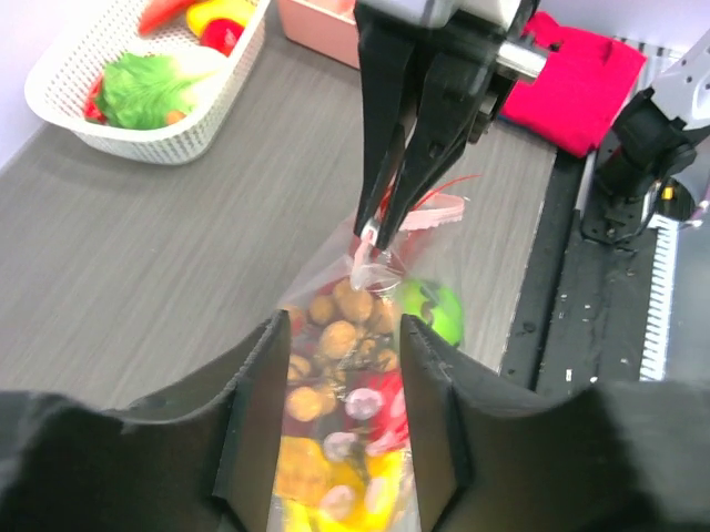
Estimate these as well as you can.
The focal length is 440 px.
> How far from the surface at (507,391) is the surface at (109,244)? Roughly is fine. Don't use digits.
Fifty-seven centimetres
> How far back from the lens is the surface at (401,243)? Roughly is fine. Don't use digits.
Twenty-eight centimetres
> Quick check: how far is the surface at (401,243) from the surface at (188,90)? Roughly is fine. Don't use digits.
Forty-two centimetres
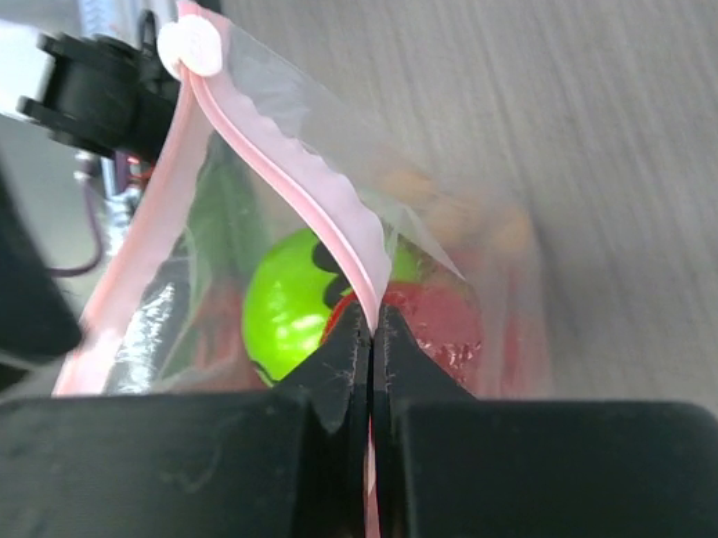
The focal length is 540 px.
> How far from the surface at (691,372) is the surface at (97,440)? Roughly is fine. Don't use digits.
Forty-one centimetres
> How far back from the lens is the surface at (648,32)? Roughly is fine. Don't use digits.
Thirty-nine centimetres
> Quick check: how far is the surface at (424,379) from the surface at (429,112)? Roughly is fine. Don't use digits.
Thirty-nine centimetres
